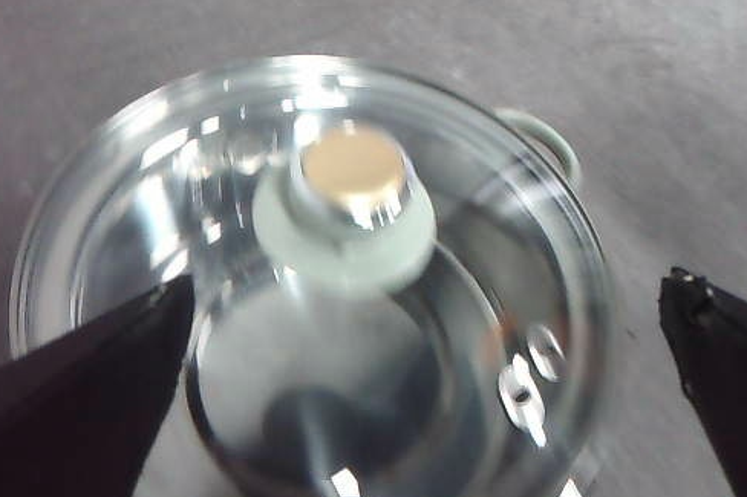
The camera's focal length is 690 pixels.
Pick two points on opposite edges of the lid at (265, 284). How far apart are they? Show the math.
True span ~ 25.1 cm
Opposite edges: (15, 275), (609, 298)
Apparent span = sqrt((609 - 15)**2 + (298 - 275)**2) = 594 px
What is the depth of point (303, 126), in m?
0.371
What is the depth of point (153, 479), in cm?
34.3
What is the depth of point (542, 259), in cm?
34.7
